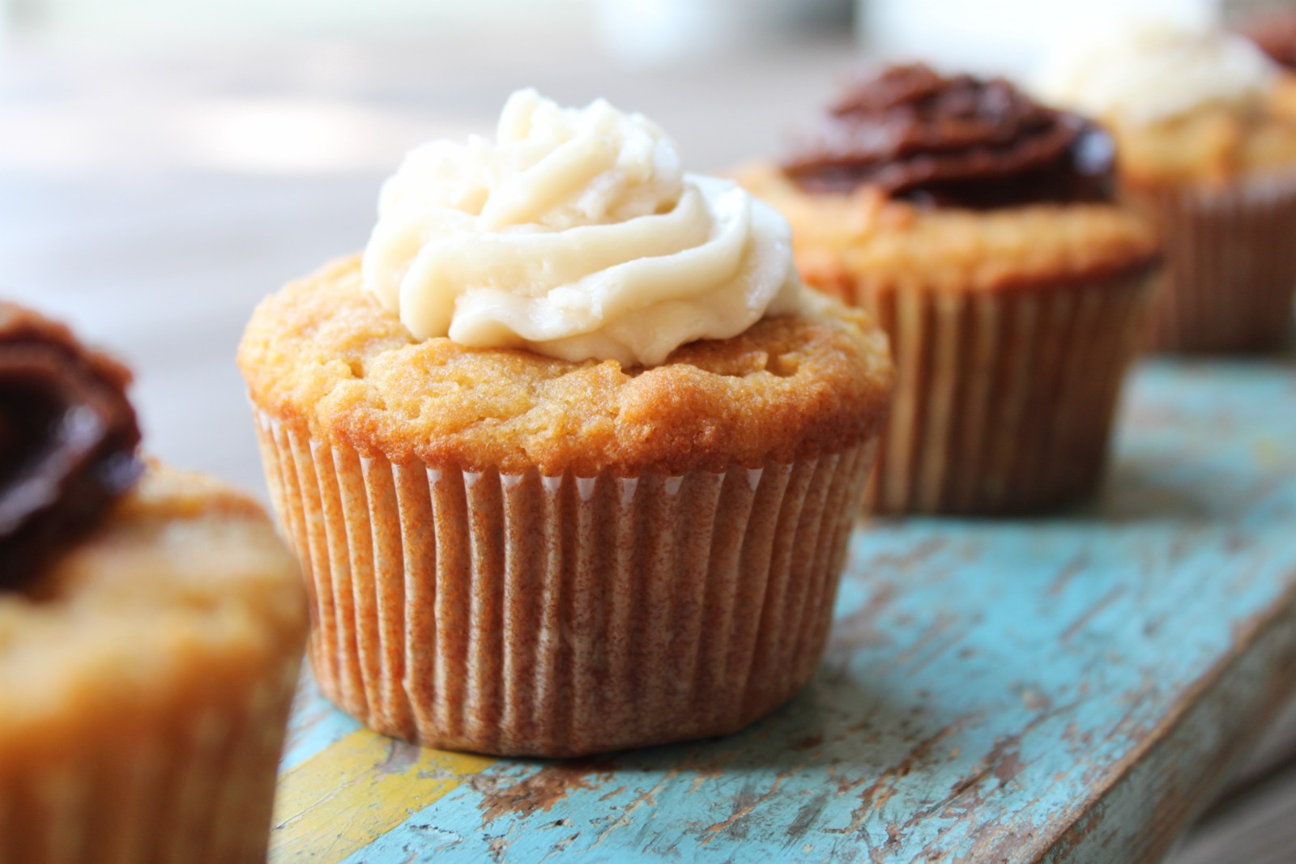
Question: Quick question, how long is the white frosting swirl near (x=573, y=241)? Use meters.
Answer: Maybe 0.046 meters.

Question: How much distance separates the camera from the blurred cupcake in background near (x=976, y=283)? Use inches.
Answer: That's 11.6 inches.

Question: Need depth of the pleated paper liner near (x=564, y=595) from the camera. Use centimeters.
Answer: About 22.1 centimeters from the camera.

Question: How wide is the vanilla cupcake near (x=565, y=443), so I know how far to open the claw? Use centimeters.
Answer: About 7.2 centimeters across.

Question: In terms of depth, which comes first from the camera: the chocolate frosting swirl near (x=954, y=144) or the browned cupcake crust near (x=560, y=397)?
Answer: The browned cupcake crust.

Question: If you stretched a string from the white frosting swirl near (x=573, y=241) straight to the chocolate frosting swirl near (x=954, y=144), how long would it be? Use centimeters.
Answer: Looks like 10.2 centimeters.

